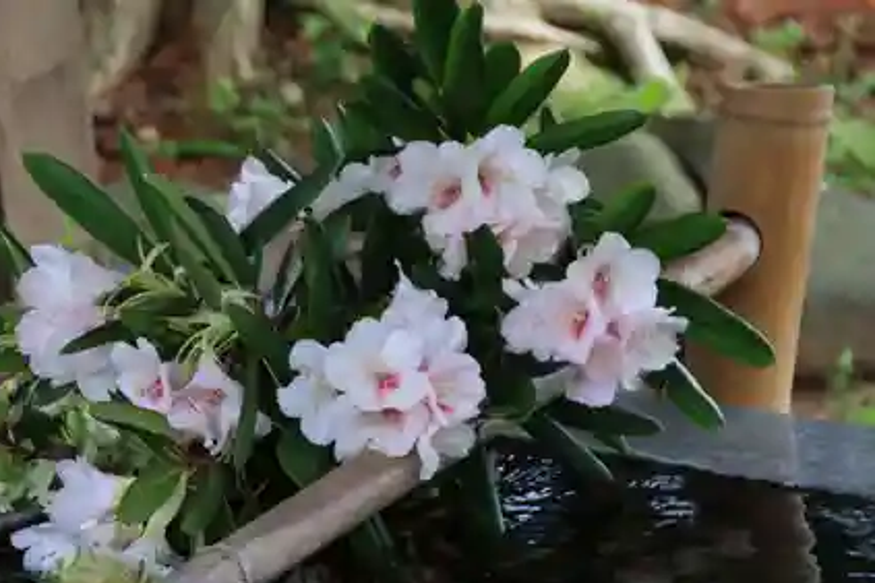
what depth is the white flower at <65, 319> at
[cm] Return JSON. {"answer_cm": 171}
What's the range from the camera to the bamboo pipe at <356, 491>? [cm] Return JSON. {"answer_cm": 165}
How far back from the lens is the wooden post at <785, 222>? [cm] Return JSON. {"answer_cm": 237}
